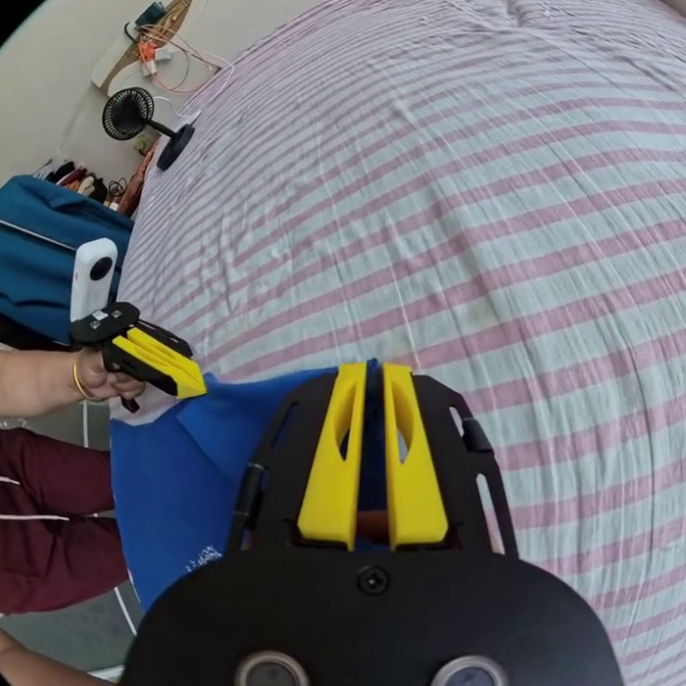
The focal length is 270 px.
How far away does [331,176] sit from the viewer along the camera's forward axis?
0.940ft

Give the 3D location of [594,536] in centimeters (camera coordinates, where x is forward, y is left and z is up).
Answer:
(8.9, -14.5, -11.2)

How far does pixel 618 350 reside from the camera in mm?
110

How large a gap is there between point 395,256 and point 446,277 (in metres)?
0.050

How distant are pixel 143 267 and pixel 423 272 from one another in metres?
0.733

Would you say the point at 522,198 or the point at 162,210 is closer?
the point at 522,198

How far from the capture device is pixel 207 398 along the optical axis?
0.273 metres

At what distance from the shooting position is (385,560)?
44 mm

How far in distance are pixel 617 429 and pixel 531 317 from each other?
9.0cm

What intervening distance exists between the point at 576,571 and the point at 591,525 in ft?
0.108

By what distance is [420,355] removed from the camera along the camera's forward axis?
0.618 ft

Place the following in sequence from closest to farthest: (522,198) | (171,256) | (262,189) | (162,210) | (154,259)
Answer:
(522,198), (262,189), (171,256), (154,259), (162,210)

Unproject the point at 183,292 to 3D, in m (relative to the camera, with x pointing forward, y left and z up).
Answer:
(0.418, 0.266, 0.087)

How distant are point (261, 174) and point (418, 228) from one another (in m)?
0.298

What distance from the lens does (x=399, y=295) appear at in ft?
0.689

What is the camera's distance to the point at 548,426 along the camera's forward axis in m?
0.126

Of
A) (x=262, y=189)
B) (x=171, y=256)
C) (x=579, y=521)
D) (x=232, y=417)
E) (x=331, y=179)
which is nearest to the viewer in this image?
(x=579, y=521)

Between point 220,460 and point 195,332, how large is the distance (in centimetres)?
19.6

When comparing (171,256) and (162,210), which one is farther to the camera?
(162,210)

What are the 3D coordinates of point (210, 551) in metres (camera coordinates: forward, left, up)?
(0.249, 0.168, -0.241)

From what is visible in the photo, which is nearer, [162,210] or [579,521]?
[579,521]

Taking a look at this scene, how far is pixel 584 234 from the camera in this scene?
0.442ft

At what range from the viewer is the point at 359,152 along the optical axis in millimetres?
273
